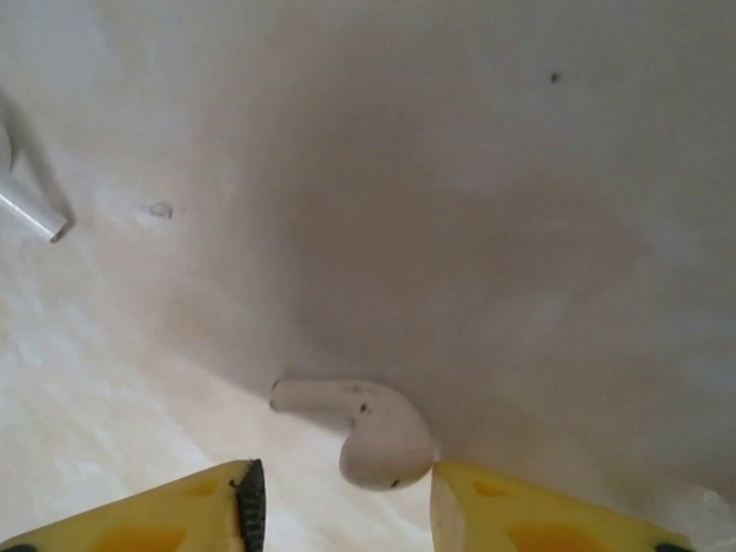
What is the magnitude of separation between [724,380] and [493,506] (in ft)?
0.121

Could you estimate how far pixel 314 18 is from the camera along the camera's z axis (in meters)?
0.083

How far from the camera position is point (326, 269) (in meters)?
0.095

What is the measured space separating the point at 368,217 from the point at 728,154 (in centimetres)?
4.9

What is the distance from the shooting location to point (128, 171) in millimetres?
104

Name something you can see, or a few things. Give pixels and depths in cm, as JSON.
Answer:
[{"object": "pale marbled table", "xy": [524, 146], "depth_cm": 7.8}]

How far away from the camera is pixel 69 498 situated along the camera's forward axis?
0.143 m

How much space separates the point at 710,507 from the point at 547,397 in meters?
0.028

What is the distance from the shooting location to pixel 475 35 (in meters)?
0.076

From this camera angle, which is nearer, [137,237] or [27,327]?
[137,237]

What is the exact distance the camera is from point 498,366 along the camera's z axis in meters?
0.089

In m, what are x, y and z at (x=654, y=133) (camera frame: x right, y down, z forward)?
(0.037, -0.018, 0.072)

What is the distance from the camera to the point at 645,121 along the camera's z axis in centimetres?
7.2

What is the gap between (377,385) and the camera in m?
0.097

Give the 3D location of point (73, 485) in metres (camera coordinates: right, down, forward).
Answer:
(-0.078, 0.055, 0.141)

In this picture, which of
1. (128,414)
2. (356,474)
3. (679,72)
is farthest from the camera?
(128,414)

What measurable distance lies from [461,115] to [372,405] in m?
0.049

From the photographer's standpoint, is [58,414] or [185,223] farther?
[58,414]
